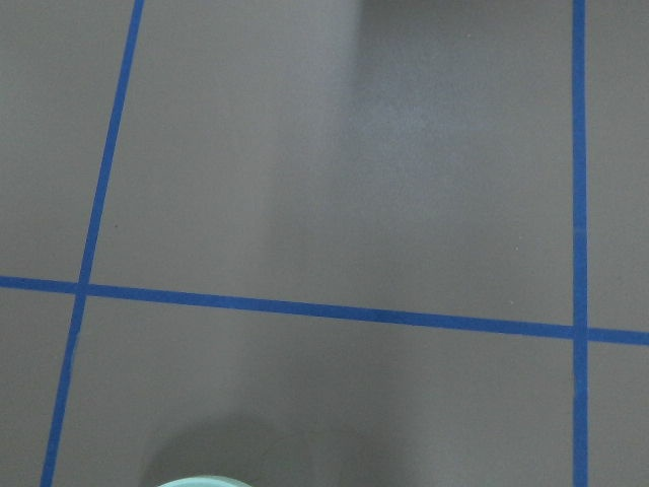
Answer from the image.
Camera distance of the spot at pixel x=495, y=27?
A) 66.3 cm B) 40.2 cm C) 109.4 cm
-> B
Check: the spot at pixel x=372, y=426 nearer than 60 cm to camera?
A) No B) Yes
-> B
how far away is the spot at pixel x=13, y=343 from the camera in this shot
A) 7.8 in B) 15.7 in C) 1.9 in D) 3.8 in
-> B
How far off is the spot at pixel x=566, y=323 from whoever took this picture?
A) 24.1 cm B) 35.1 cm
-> B
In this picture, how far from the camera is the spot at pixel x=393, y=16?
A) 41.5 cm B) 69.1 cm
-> A
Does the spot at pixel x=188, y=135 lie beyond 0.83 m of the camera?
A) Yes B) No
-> B
